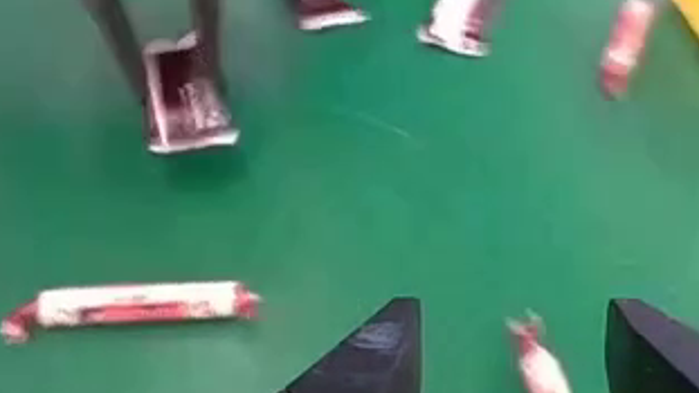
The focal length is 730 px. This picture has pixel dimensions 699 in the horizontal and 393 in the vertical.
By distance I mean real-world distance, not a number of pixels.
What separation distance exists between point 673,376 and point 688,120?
296 millimetres

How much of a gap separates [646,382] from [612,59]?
0.297 metres

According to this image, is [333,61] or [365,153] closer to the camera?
[365,153]

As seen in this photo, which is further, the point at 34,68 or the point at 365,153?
the point at 34,68

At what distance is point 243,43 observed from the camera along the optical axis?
370 millimetres

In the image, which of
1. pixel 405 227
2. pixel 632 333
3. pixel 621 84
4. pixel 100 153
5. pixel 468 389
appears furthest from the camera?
pixel 621 84

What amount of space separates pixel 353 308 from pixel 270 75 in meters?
0.137

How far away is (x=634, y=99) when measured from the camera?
345 mm

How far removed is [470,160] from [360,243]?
0.067 meters

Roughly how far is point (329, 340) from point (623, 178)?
15.0cm

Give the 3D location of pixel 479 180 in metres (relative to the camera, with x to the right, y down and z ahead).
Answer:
(0.057, -0.007, 0.309)

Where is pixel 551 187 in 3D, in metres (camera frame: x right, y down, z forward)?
(0.088, -0.004, 0.307)

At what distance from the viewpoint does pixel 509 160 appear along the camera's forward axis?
0.318m

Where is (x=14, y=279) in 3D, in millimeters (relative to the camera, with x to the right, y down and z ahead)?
(-116, 30, 277)

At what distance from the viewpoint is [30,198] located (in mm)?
302

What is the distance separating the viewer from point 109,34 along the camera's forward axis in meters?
0.302

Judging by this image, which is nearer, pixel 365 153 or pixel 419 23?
pixel 365 153

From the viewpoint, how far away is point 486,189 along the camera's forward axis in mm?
306

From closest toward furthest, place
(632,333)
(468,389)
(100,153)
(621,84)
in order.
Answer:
(632,333), (468,389), (100,153), (621,84)

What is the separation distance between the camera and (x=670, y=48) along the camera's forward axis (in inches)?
14.72

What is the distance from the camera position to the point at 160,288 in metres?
0.262

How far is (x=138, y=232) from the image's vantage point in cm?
29.1

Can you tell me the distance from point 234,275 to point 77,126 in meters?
0.106
